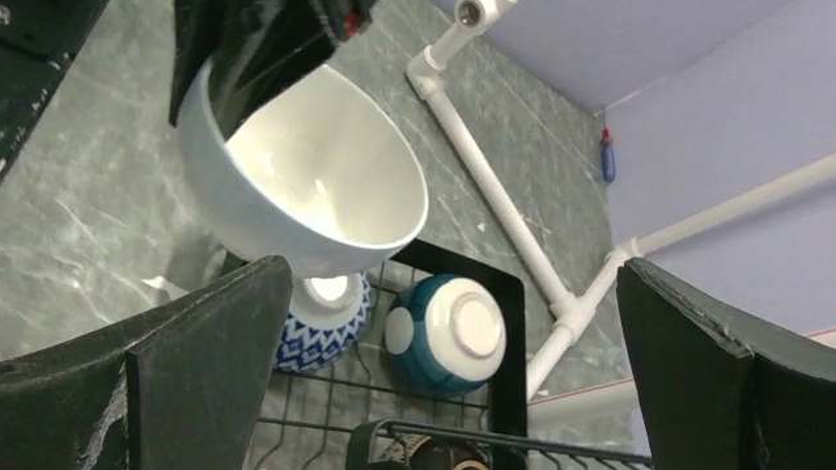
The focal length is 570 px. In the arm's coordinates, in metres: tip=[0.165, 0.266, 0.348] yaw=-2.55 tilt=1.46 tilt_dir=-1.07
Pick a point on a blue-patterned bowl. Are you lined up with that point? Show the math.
Blue-patterned bowl: at (331, 301)
Where the gripper would land if lowered straight down: (119, 436)
Offset right in the picture ≈ 0.097 m
Offset up in the picture ≈ 0.095 m
Picture right, in the arm's axes = (cos(yaw), sin(yaw)) = (cos(-2.55), sin(-2.55)) = (-0.830, -0.558)
Picture up, in the arm's axes = (-sin(yaw), cos(yaw)) = (0.558, -0.830)
Move = offset right × picture right + offset up × picture up = 0.097 × (-0.830, -0.558) + 0.095 × (0.558, -0.830) = (-0.027, -0.133) m
Target = tip + move = (0.165, 0.266) + (-0.027, -0.133) = (0.138, 0.133) m
Length of the move = √((-0.027)² + (-0.133)²) = 0.136 m
Lined up (within 0.02 m)? 0.136 ≥ 0.02, so no
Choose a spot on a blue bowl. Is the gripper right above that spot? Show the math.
Blue bowl: at (442, 329)
Where the gripper would land if lowered straight down: (119, 436)
Offset right in the picture ≈ 0.202 m
Offset up in the picture ≈ 0.099 m
Picture right, in the arm's axes = (cos(yaw), sin(yaw)) = (cos(-2.55), sin(-2.55)) = (-0.830, -0.558)
Picture up, in the arm's axes = (-sin(yaw), cos(yaw)) = (0.558, -0.830)
Move = offset right × picture right + offset up × picture up = 0.202 × (-0.830, -0.558) + 0.099 × (0.558, -0.830) = (-0.112, -0.195) m
Target = tip + move = (0.165, 0.266) + (-0.112, -0.195) = (0.053, 0.071) m
Length of the move = √((-0.112)² + (-0.195)²) = 0.225 m
Lined up (within 0.02 m)? 0.225 ≥ 0.02, so no
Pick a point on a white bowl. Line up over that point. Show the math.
White bowl: at (308, 190)
Where the gripper would land if lowered straight down: (119, 436)
Offset right in the picture ≈ 0.012 m
Offset up in the picture ≈ 0.097 m
Picture right, in the arm's axes = (cos(yaw), sin(yaw)) = (cos(-2.55), sin(-2.55)) = (-0.830, -0.558)
Picture up, in the arm's axes = (-sin(yaw), cos(yaw)) = (0.558, -0.830)
Move = offset right × picture right + offset up × picture up = 0.012 × (-0.830, -0.558) + 0.097 × (0.558, -0.830) = (0.044, -0.087) m
Target = tip + move = (0.165, 0.266) + (0.044, -0.087) = (0.209, 0.179) m
Length of the move = √(0.044² + (-0.087)²) = 0.097 m
Lined up before moving (within 0.02 m)? 0.097 ≥ 0.02, so no
